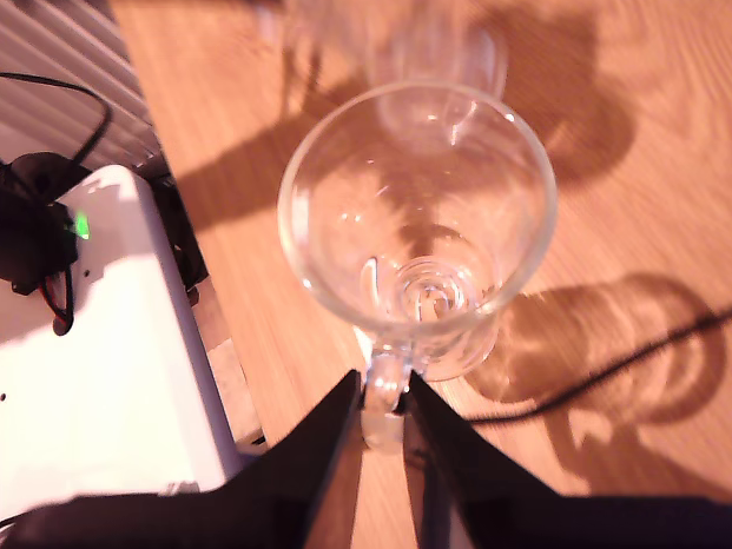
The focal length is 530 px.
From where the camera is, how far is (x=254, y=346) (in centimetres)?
32.8

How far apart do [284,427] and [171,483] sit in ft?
0.254

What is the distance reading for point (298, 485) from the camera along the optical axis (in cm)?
8.1

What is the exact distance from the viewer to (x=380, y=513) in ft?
0.890

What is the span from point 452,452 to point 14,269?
1.277 ft

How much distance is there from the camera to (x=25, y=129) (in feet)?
3.076

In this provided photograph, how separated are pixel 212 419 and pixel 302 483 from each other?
0.264 m

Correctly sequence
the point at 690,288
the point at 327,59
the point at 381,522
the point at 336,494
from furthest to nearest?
the point at 327,59
the point at 381,522
the point at 690,288
the point at 336,494

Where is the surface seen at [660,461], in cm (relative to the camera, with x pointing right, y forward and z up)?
(12.8, 23.3, -8.1)

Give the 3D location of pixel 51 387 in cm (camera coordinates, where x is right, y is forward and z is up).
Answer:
(-21.8, 37.6, -7.8)

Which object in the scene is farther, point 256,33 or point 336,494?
point 256,33

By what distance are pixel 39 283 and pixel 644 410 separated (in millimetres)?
402

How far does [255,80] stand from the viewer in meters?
0.390

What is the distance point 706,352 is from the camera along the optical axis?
0.237 m

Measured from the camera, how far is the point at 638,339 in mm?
249

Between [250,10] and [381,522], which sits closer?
[381,522]

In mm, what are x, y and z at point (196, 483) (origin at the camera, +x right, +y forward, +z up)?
(-98, 312, -121)

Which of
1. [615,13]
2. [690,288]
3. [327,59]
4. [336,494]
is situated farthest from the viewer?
[327,59]

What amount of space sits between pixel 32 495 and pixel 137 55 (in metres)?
0.342

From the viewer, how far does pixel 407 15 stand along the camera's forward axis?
35.2 centimetres

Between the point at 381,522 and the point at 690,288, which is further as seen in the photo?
the point at 381,522

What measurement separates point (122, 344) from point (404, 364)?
29.9 cm

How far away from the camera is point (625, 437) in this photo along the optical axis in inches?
9.46
